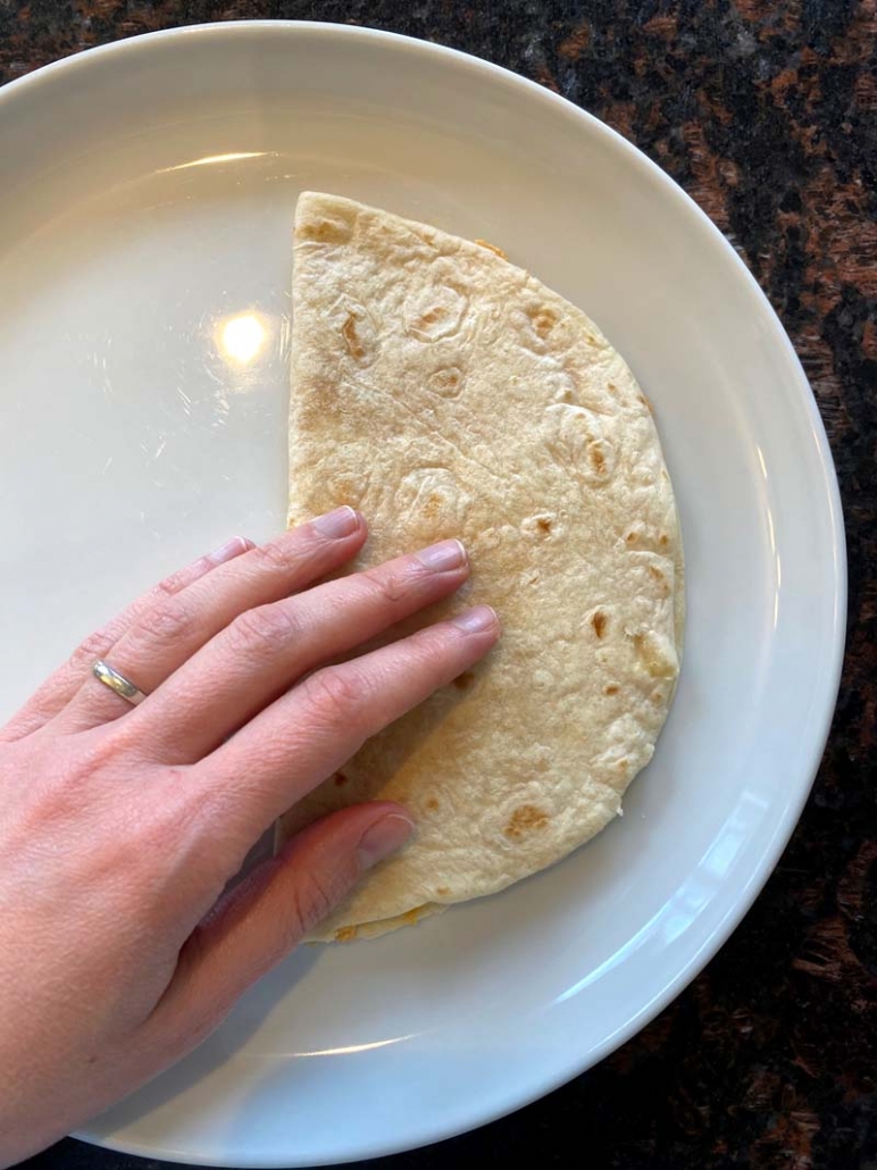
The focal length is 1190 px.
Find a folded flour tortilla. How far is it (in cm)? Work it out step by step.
Pixel: (529, 520)
Edges: (431, 228), (542, 866)
Size in pixels = sqrt((542 - 431)**2 + (866 - 228)**2) = 648 px
Actual size ~ 16.8 cm
Depth = focal length * actual size / size in pixels = 1190 * 16.8 / 648 = 30.9 cm
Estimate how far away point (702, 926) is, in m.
0.30
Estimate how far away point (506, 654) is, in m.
0.30
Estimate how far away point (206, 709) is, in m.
0.28
